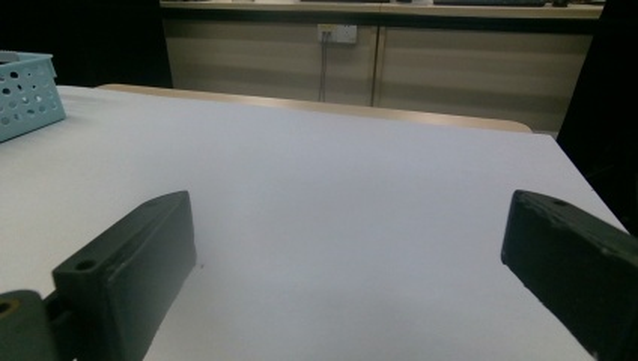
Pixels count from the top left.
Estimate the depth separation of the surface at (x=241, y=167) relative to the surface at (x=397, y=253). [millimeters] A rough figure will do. 103
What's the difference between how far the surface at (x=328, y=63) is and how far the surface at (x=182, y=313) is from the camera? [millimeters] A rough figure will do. 1267
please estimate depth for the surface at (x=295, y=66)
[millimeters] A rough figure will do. 1493
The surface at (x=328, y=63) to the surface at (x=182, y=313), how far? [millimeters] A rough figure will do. 1407
